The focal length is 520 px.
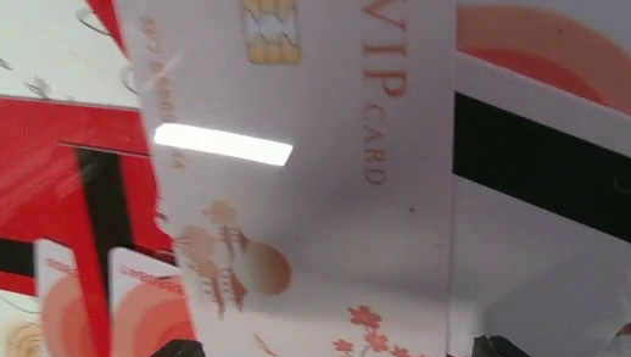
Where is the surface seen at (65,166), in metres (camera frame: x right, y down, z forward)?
(-0.052, -0.003, 0.111)

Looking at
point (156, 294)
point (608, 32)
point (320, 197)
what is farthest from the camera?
point (156, 294)

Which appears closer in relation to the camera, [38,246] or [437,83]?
[437,83]

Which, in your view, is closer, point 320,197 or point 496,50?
point 496,50

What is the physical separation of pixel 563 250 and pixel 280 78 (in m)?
0.05

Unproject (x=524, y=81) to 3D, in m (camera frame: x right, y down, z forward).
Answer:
(0.030, -0.014, 0.074)

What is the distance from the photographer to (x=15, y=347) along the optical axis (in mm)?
150

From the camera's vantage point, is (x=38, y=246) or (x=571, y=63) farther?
(x=38, y=246)

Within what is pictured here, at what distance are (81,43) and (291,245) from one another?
54 mm

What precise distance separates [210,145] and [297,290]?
0.03 meters

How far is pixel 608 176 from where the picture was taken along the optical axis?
0.08 meters

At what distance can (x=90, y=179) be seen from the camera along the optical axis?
0.361 ft

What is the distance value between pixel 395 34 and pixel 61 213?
8.4 centimetres

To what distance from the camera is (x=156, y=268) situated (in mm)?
115

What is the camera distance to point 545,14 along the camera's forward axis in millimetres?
70

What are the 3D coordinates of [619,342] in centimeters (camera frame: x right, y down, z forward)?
(5.3, 2.9, 8.9)

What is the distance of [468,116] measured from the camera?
0.259 ft

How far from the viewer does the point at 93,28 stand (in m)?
0.09

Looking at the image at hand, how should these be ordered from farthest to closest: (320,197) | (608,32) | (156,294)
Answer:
(156,294), (320,197), (608,32)

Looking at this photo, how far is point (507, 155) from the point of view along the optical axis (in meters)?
0.08

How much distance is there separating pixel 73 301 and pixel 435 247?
9.1cm

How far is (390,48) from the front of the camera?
0.257 feet

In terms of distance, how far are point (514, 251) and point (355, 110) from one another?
36mm
